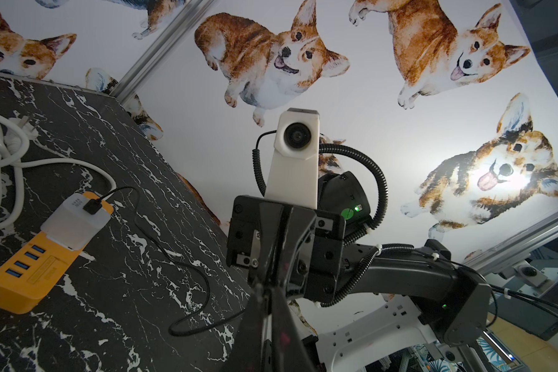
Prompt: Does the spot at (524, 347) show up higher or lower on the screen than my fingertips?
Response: lower

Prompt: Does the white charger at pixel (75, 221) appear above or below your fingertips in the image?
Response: above

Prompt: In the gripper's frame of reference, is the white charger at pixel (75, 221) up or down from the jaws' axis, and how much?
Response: 2.7 inches down

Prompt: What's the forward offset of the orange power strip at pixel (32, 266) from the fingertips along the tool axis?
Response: ~4.1 inches

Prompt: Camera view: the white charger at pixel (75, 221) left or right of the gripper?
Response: left

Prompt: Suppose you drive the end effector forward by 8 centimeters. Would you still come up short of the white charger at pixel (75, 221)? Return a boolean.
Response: true

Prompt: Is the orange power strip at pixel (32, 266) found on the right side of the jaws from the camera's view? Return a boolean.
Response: false

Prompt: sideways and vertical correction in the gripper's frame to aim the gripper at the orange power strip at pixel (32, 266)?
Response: 10.2 inches left / 3.8 inches down

